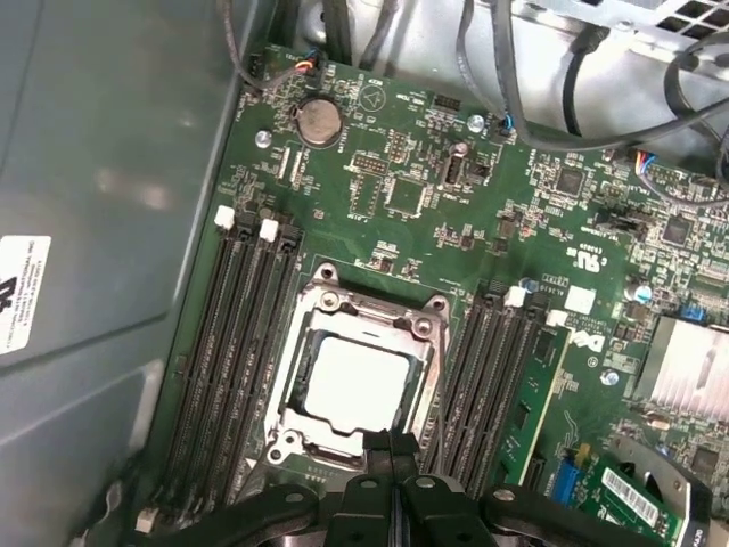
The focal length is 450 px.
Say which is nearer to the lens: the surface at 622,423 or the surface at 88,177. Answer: the surface at 88,177
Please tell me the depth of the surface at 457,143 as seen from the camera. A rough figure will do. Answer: about 22 cm
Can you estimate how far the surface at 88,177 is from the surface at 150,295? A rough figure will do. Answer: about 7 cm
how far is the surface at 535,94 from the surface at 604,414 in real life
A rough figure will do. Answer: about 17 cm
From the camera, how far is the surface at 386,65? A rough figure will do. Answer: about 23 cm
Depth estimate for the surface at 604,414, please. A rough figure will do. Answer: about 23 cm
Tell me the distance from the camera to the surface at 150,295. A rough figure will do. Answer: about 19 cm
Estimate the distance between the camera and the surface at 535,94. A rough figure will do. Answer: about 23 cm
